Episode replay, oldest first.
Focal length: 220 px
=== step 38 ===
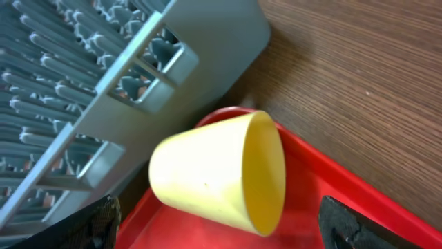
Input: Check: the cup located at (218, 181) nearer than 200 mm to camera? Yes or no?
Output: Yes.
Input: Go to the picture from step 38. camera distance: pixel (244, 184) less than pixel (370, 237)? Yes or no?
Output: No.
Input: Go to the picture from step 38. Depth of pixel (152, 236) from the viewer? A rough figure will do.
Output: The camera is 214 mm from pixel (152, 236).
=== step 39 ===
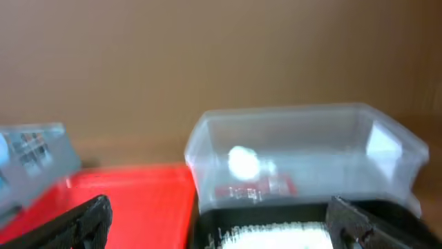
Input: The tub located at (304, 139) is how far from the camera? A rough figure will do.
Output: It's roughly 459 mm from the lens.
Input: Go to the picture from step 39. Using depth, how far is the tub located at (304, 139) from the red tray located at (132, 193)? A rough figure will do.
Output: 355 mm
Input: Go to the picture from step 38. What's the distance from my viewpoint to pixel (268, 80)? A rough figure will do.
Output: Somewhere near 208 mm.
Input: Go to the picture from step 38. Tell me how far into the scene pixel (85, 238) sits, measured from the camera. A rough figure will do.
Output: Its depth is about 73 mm.
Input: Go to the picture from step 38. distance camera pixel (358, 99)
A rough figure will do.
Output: Close to 171 mm.
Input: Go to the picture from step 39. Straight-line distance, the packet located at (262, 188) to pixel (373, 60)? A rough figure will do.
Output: approx 450 mm
